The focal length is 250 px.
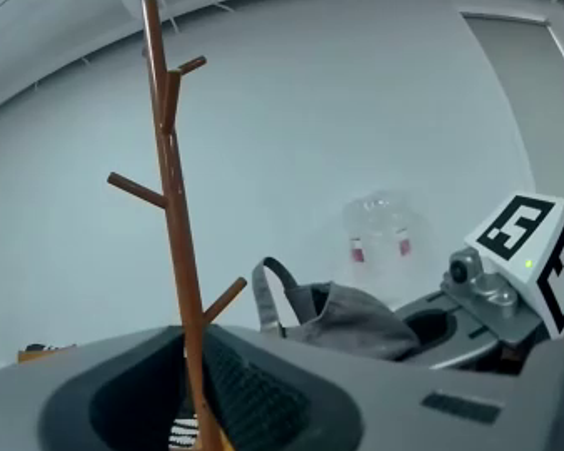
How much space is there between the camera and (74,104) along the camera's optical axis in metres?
1.244

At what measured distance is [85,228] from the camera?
4.006ft

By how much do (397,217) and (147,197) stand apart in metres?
1.013

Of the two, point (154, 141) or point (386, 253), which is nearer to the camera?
point (386, 253)

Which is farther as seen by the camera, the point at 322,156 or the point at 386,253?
the point at 322,156

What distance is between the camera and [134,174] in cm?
125.3

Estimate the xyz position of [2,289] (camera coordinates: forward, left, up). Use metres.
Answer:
(1.132, 2.078, -0.583)

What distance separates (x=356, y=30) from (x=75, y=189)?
204.8cm

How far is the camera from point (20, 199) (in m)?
1.181

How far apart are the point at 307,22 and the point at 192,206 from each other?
4.379 feet

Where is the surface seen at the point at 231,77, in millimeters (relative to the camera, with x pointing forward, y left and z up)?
(1304, 247, 854)

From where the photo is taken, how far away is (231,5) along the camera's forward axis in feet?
4.361

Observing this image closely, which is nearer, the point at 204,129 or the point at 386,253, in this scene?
the point at 386,253

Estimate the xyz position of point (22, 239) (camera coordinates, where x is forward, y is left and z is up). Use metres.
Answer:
(1.172, 1.821, -0.147)

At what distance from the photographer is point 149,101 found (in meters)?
1.277

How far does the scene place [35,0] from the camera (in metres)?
0.679

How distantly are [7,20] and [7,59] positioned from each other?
0.413m

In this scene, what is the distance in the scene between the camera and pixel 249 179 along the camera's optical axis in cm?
127.4

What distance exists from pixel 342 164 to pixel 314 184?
179 mm

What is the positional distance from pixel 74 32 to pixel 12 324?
2.335 metres

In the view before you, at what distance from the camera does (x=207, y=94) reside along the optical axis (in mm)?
1292
